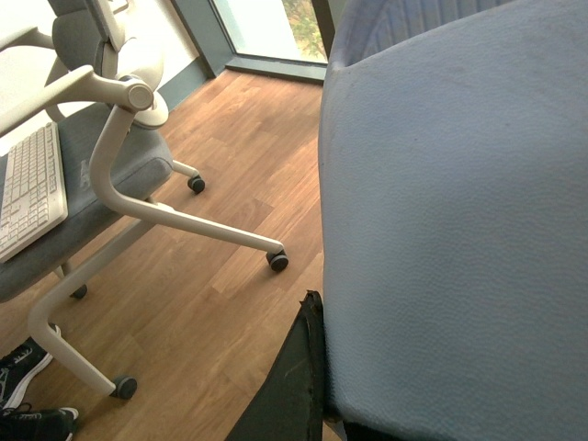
**Question:** Identify whichever of point (452, 282) and point (140, 300) lies farther from the camera. Reply in plain English.
**Answer:** Looks like point (140, 300).

**Question:** Compute the norm of the vector from point (266, 285) to point (140, 300). Answer in inches. Roughly is fine. Reply in plain English.
**Answer:** Close to 15 inches.

**Question:** Check: point (491, 28) nearer than 5.6 inches to camera? Return a boolean.
**Answer:** True

**Question:** Which one is deeper in the image, point (273, 152) or point (352, 356)? Reply in plain English.
**Answer:** Point (273, 152) is the more distant one.

**Question:** Estimate the distance from the camera to point (266, 285). Answer in inches. Roughly is fine. Reply in plain English.
**Answer:** 34 inches from the camera.

